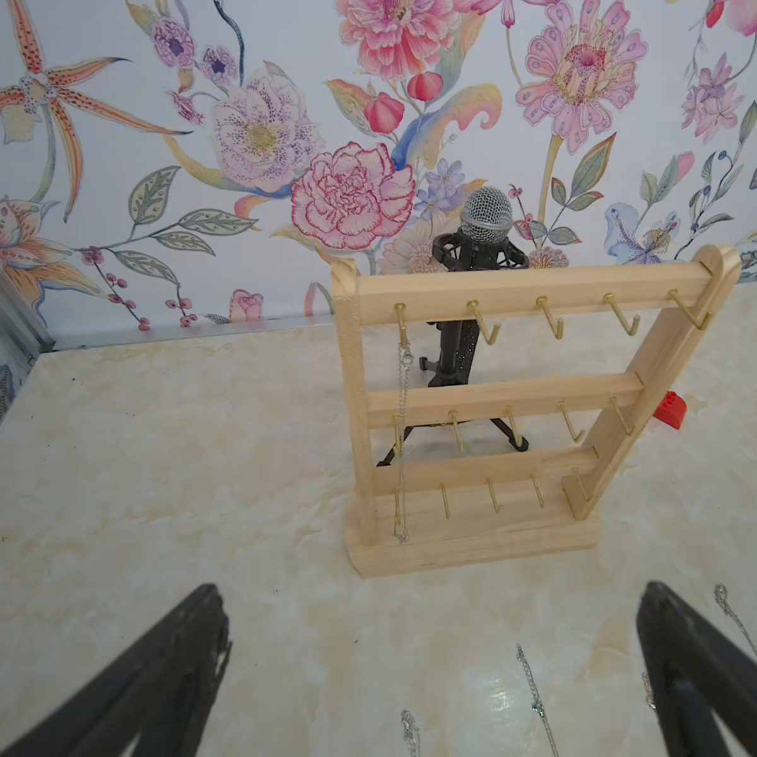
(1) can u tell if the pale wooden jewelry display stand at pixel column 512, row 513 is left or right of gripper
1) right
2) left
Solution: 1
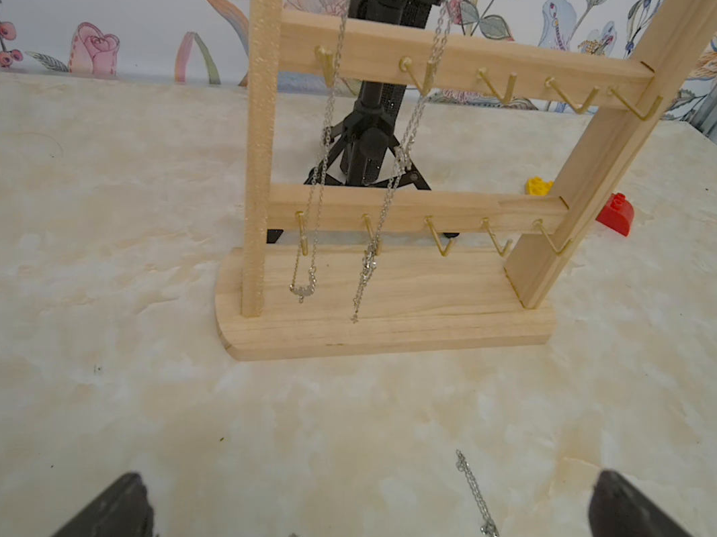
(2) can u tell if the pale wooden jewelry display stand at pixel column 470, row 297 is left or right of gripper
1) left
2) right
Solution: 2
